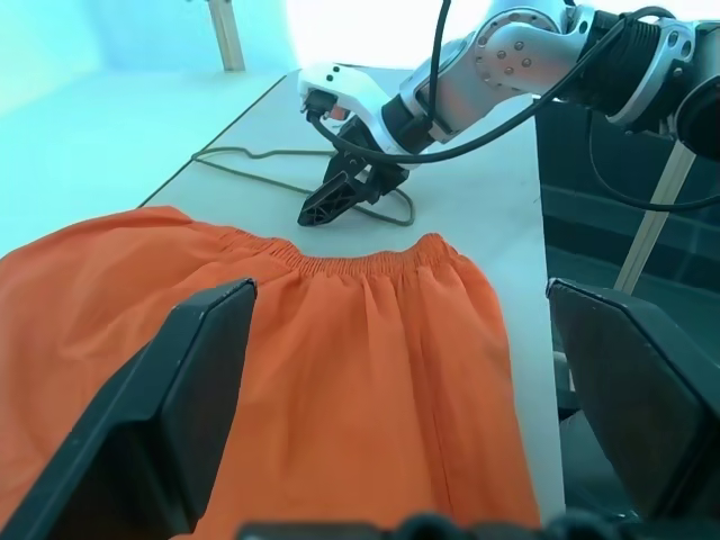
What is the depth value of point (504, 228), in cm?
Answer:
Around 38.0 centimetres
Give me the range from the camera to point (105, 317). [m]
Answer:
Around 0.293 metres
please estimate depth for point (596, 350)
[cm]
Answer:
Around 8.4 centimetres
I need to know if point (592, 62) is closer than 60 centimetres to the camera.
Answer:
Yep
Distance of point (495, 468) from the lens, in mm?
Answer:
Around 204 millimetres
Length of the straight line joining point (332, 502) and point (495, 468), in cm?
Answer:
Around 7.8 centimetres
